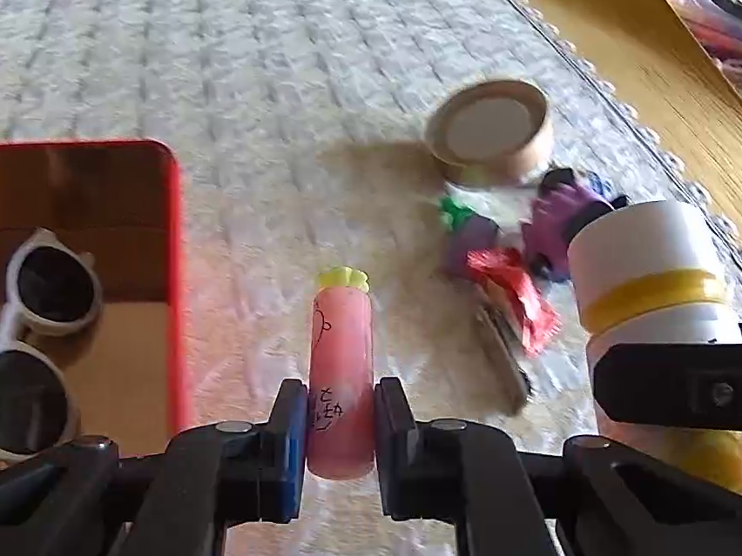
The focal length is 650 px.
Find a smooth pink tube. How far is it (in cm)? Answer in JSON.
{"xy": [340, 357], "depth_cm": 15.4}
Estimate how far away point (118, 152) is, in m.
0.273
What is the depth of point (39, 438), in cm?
21.3
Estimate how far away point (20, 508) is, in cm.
7.6
